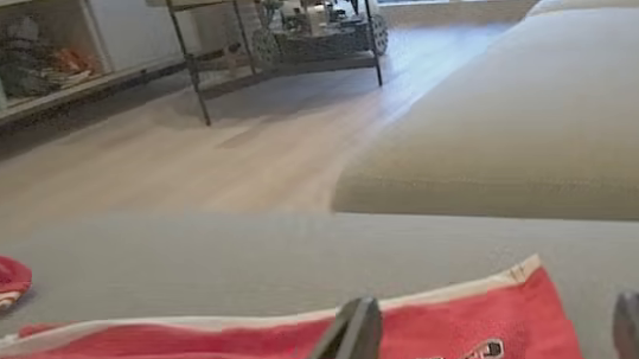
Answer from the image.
Looking at pixel (85, 50) and pixel (304, 186), what sits nearer the lens is pixel (304, 186).
Measured point to point, pixel (85, 265) and pixel (384, 286) are 260 millimetres apart.
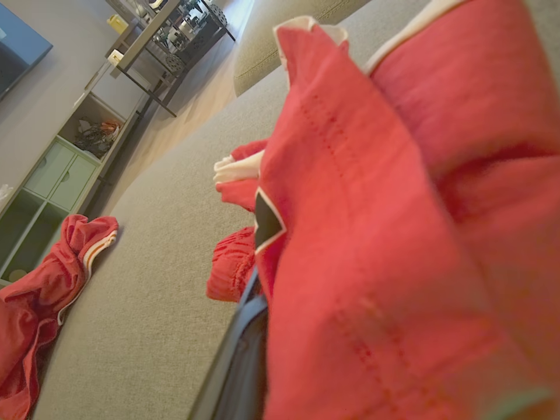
Looking at pixel (146, 23) and pixel (77, 150), what sits nearer the lens is pixel (77, 150).
Measured point to point, pixel (95, 189) and pixel (63, 80) are 975 millimetres apart.
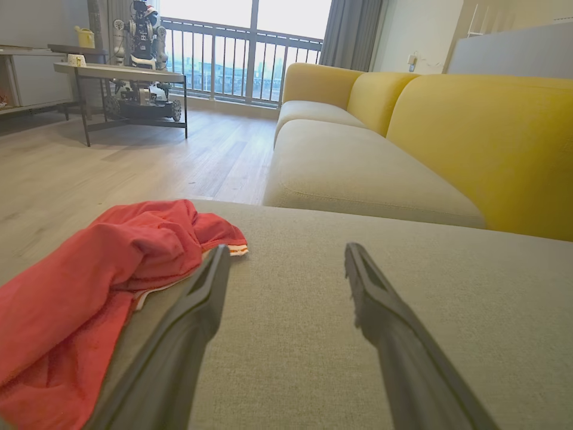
Looking at pixel (287, 166) and pixel (517, 52), what sits nearer the lens is pixel (287, 166).
Measured point to point, pixel (360, 150) and pixel (507, 237) are 630 millimetres apart.
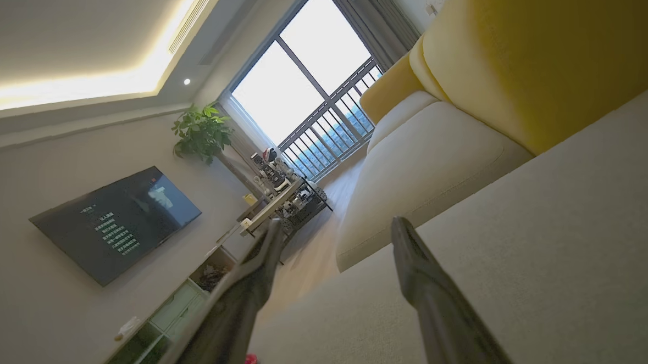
Looking at pixel (332, 211) and pixel (436, 352), what sits nearer the lens is pixel (436, 352).
Measured point to point, pixel (112, 151) and pixel (364, 266) are 3341 millimetres apart.
